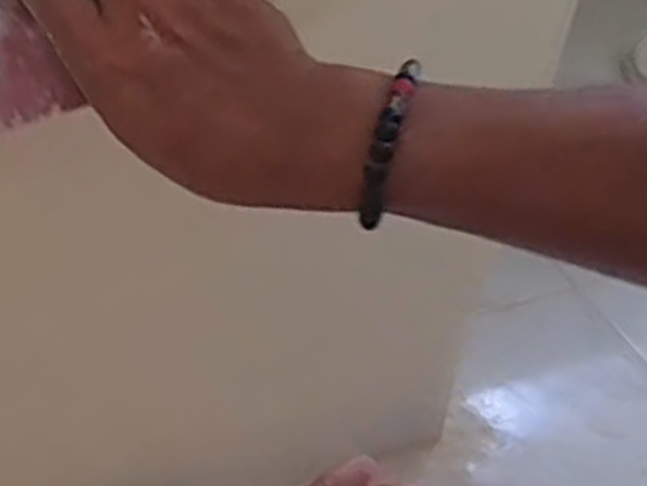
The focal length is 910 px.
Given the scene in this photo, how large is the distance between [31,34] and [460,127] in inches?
6.51

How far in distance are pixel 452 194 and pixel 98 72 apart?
14.0cm

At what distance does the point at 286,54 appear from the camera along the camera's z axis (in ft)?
1.160

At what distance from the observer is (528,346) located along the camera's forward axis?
947 millimetres

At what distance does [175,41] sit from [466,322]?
2.022 ft

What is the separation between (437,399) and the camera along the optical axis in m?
0.867

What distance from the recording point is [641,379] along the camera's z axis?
93.9cm

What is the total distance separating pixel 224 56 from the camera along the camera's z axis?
34.1 centimetres

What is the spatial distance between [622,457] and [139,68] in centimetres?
69.8

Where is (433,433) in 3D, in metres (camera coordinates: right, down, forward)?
(0.097, 0.175, 0.851)

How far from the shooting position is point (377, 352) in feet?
2.745

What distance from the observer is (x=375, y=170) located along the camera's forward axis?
13.27 inches

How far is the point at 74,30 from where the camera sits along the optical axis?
1.115 ft

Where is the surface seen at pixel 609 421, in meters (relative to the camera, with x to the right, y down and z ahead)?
(0.266, 0.173, 0.917)

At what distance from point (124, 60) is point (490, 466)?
0.611 meters

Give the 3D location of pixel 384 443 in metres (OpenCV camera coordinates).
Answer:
(0.053, 0.179, 0.824)

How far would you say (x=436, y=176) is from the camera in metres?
0.354
